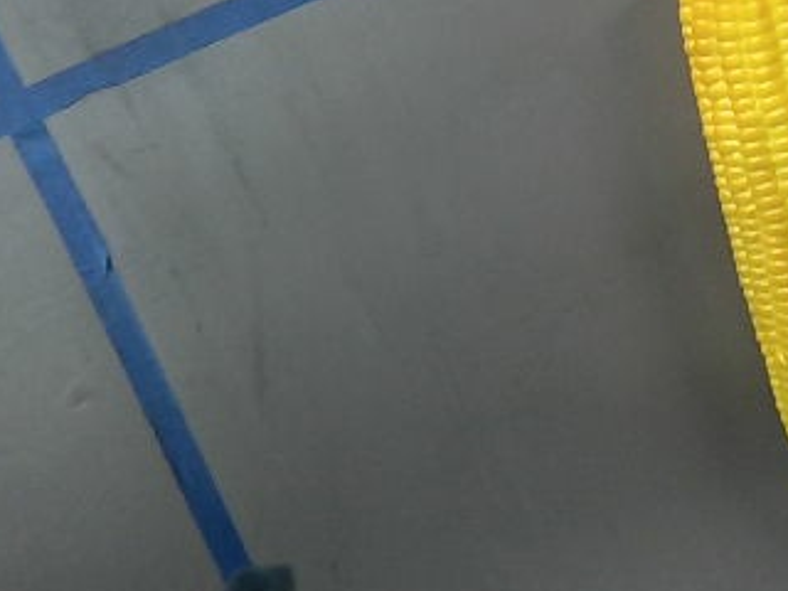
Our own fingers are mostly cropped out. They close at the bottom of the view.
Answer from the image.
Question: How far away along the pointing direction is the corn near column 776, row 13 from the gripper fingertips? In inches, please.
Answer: The corn near column 776, row 13 is 6.1 inches ahead.

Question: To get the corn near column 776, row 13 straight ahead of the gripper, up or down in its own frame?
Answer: It's up in the gripper's frame.

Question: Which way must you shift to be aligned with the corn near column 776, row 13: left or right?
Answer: Right, as far as I can tell.

